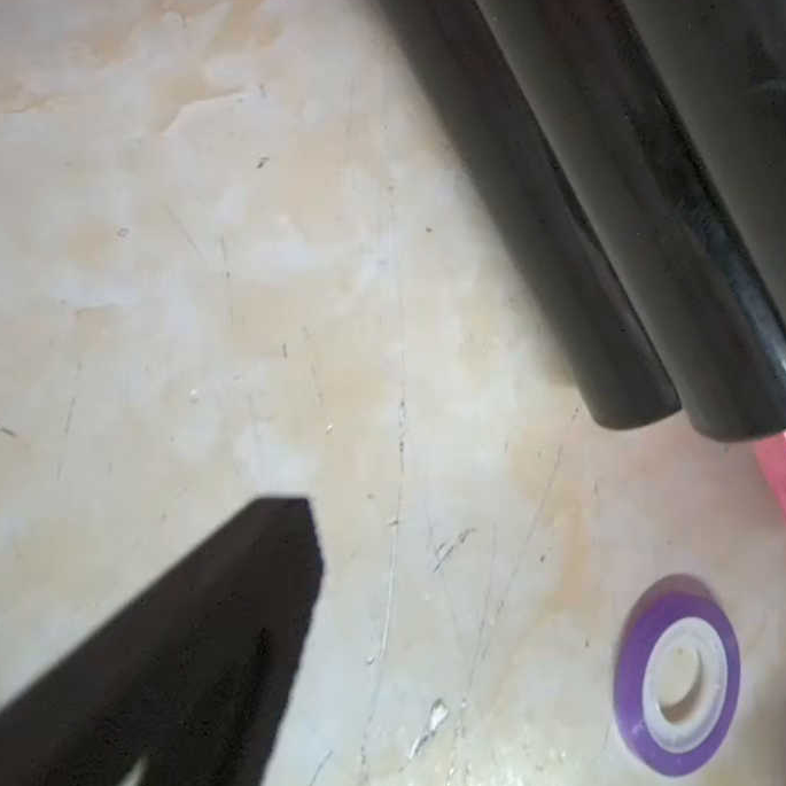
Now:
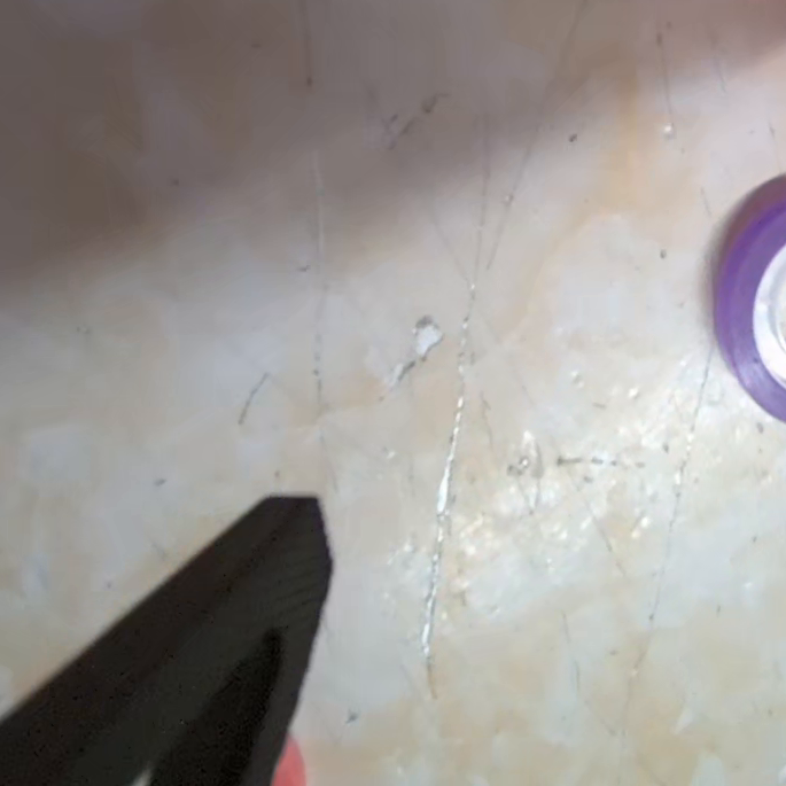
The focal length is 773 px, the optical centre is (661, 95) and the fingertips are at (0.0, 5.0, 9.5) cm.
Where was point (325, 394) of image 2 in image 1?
[366, 767]
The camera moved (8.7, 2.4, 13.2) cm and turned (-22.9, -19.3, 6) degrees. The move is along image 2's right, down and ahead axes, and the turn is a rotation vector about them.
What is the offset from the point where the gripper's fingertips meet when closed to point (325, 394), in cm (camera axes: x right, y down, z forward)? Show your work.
Match in image 1: (366, 767)
Lens distortion: small
Without the rotation = (366, 767) rotated by (22.9, 19.3, -6) degrees = (712, 337)
Shift in x = 712 - 325 = 387 px
Pixels from centre = 712 - 661 = 51 px
Depth = (focal length * move right - pixels from centre * move ahead) / shift = (773 * 8.7 - 51 * 13.2) / 387 = (6725.1 - 673.2) / 387 = 6051.9 / 387 = 15.6 cm
Right of the camera ≈ -6.9 cm
Down from the camera ≈ 5.7 cm
Offset = (right, down, depth) - fingertips = (-6.9, 5.7, 15.6) - (0.0, 5.0, 9.5) = (-6.9, 0.7, 6.1) cm
Is that point where the fingertips would close? no
